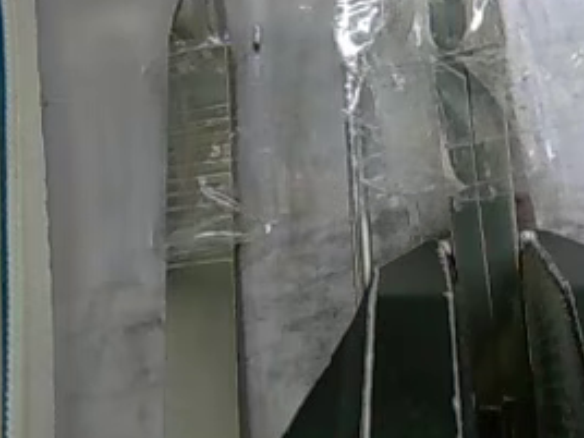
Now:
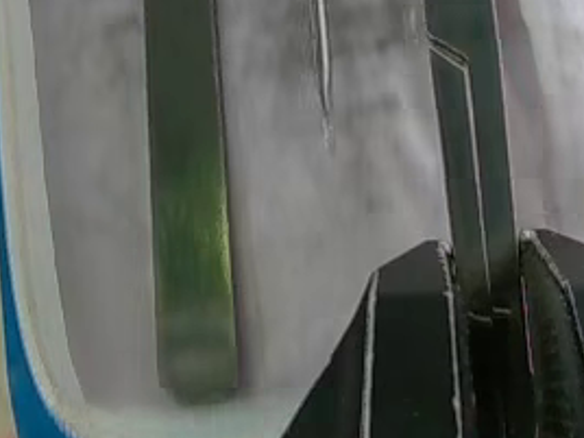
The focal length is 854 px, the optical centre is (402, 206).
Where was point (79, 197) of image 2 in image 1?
out of view
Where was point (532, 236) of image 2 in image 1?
on the gripper
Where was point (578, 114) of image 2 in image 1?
out of view
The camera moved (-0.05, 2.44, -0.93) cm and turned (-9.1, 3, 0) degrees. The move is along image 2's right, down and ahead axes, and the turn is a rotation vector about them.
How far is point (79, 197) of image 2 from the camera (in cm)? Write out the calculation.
In image 1: out of view, so can't triangulate
Estimated depth ~ 12.7 cm
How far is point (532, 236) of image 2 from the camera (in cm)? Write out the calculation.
In image 1: it moves with the camera, so can't triangulate
Estimated depth ~ 10.1 cm
